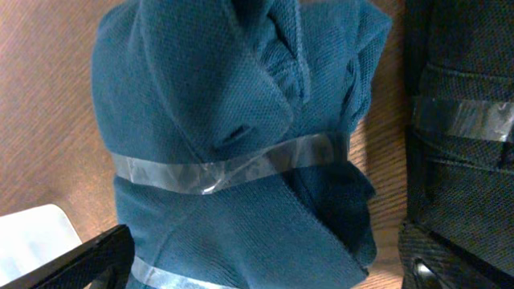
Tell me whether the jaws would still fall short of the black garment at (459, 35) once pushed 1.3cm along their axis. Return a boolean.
true
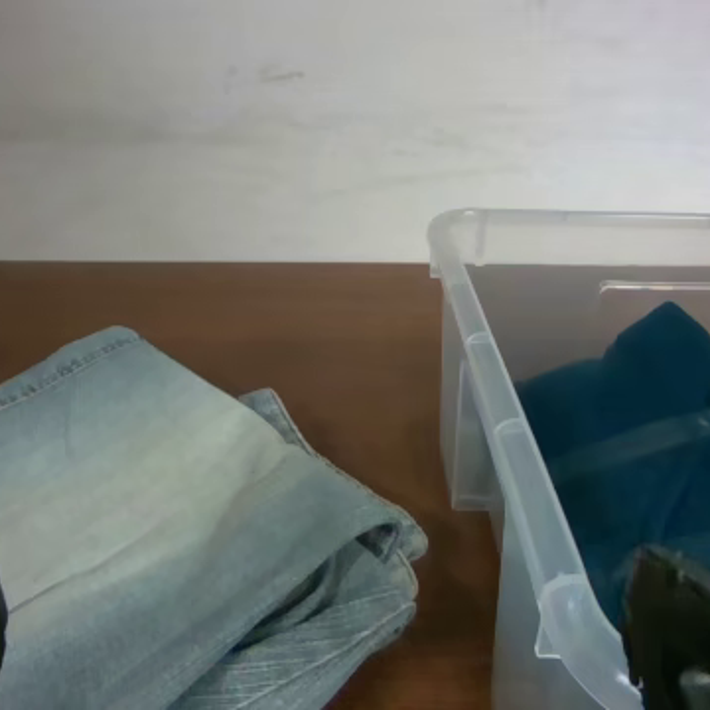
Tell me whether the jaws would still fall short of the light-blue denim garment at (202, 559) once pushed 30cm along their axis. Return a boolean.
false
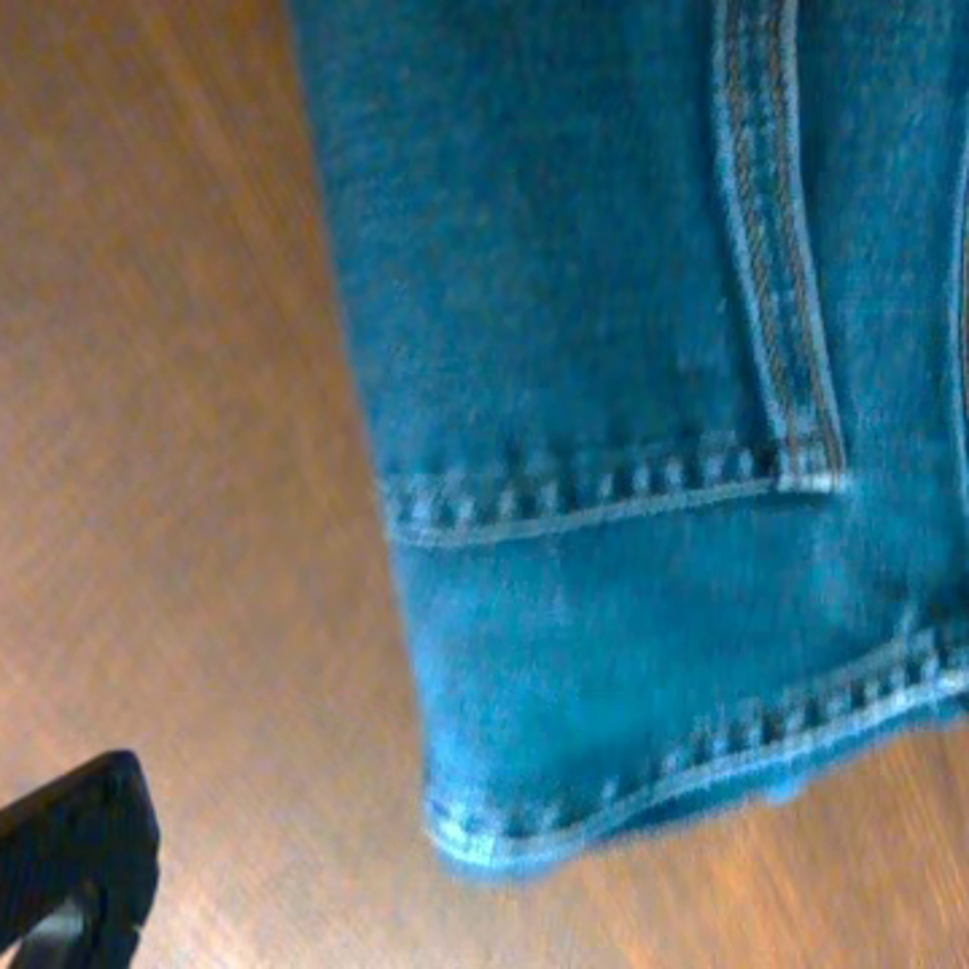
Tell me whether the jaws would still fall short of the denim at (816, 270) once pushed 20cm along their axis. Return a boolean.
false
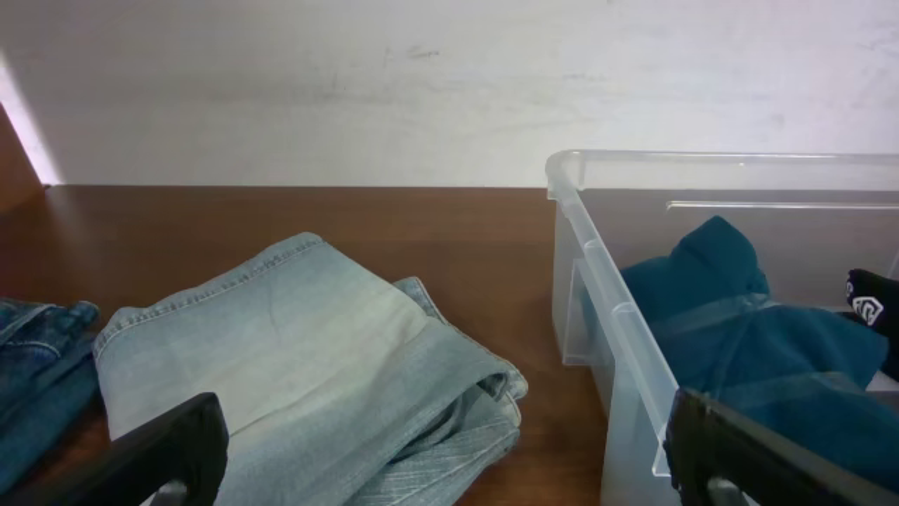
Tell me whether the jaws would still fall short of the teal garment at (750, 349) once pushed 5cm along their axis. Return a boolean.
true
